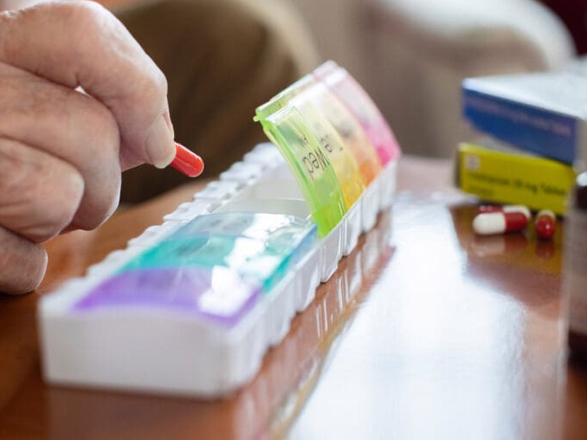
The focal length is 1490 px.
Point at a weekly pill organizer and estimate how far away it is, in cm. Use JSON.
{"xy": [230, 254], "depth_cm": 50.6}
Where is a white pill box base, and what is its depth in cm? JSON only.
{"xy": [185, 335], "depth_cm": 45.7}
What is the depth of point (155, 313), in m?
0.458
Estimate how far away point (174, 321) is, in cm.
45.6
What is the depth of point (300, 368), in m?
0.493
